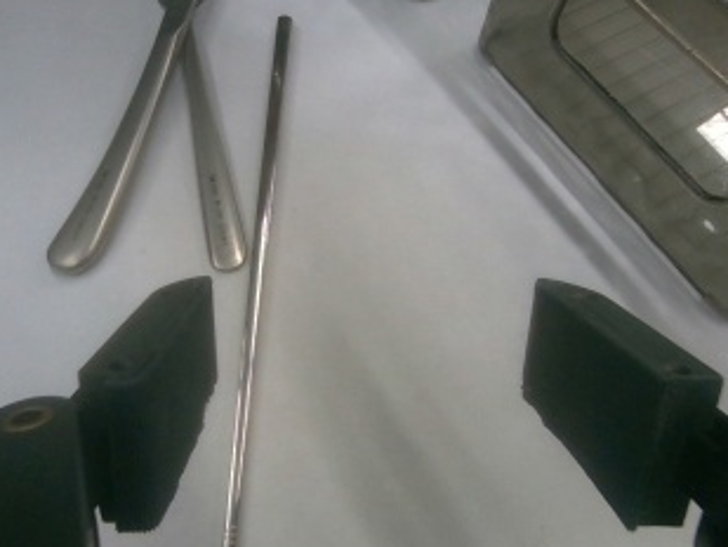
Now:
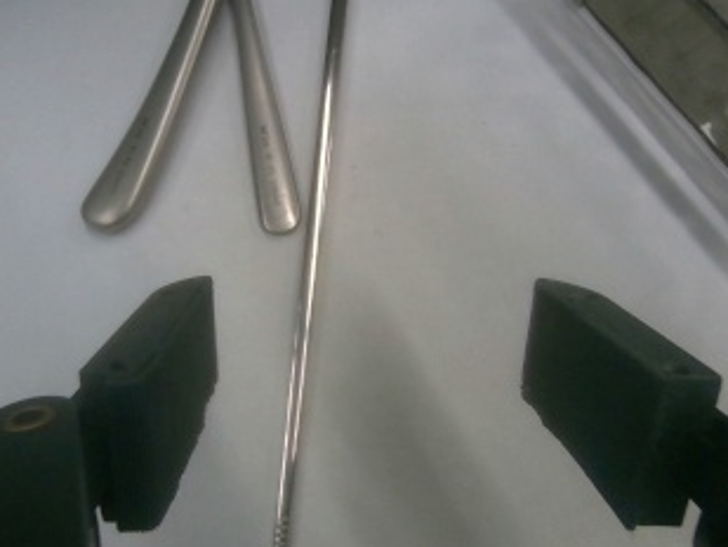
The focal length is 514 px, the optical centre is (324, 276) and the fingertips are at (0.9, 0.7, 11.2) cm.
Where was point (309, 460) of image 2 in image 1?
[256, 474]
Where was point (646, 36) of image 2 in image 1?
[545, 90]
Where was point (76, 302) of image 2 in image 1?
[42, 338]
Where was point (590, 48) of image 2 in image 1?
[499, 100]
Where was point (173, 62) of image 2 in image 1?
[130, 121]
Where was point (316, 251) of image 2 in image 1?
[261, 284]
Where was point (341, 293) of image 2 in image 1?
[283, 322]
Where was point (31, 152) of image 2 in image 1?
[0, 203]
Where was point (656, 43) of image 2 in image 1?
[552, 96]
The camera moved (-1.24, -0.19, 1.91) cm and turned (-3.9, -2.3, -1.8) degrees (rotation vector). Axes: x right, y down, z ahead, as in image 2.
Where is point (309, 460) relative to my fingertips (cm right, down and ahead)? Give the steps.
Same point in image 1: (256, 474)
Lens distortion: small
With the camera's turn undone = (256, 474) rotated by (3.9, 2.3, 1.8) degrees = (273, 432)
Disparity in x = 273 - 309 = -36 px
Pixels from centre = 273 - 324 = -51 px
Depth = (focal length * move right - pixels from centre * move ahead) / disparity = (514 * (-1.24) - (-51) * 1.91) / (-36) = (-637.36 - (-97.41)) / (-36) = -539.95 / (-36) = 15.0 cm
Right of the camera = (x - centre x) * depth / focal length = (309 - 324) * 15.0 / 514 = -0.4 cm
Down from the camera = (y - centre y) * depth / focal length = (460 - 276) * 15.0 / 514 = 5.4 cm
Offset = (right, down, depth) - fingertips = (-0.4, 5.4, 15.0) - (0.9, 0.7, 11.2) = (-1.3, 4.7, 3.8) cm
Between the fingers? no
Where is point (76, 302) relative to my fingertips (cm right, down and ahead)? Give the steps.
Same point in image 1: (42, 338)
Lens distortion: small
With the camera's turn undone = (42, 338) rotated by (3.9, 2.3, 1.8) degrees = (68, 294)
Disparity in x = 68 - 76 = -8 px, too small to triangulate
Depth by eye ≈ 15.8 cm
Right of the camera = (x - centre x) * depth / focal length = (76 - 324) * 15.8 / 514 = -7.6 cm
Down from the camera = (y - centre y) * depth / focal length = (302 - 276) * 15.8 / 514 = 0.8 cm
Offset = (right, down, depth) - fingertips = (-7.6, 0.8, 15.8) - (0.9, 0.7, 11.2) = (-8.5, 0.1, 4.6) cm
Between the fingers? no
